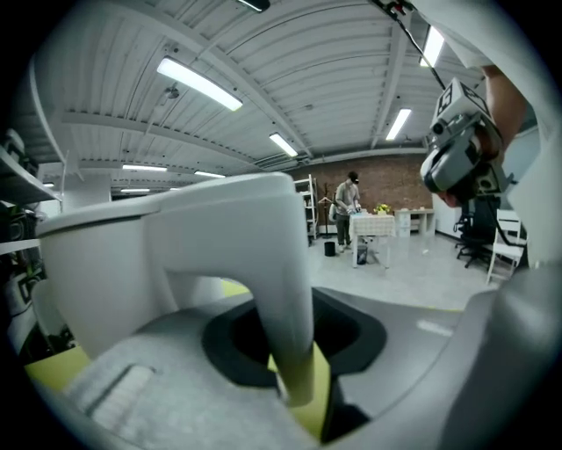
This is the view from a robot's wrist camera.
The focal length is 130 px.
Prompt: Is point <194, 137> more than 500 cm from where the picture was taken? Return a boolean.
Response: false

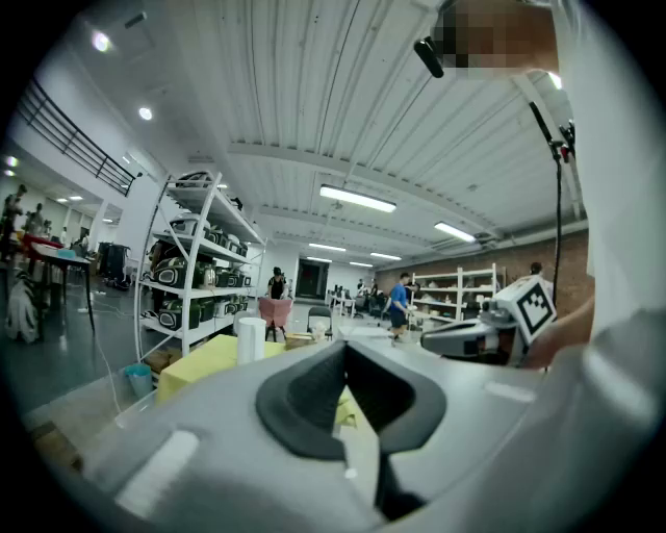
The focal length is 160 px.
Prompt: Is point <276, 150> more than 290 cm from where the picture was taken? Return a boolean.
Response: false

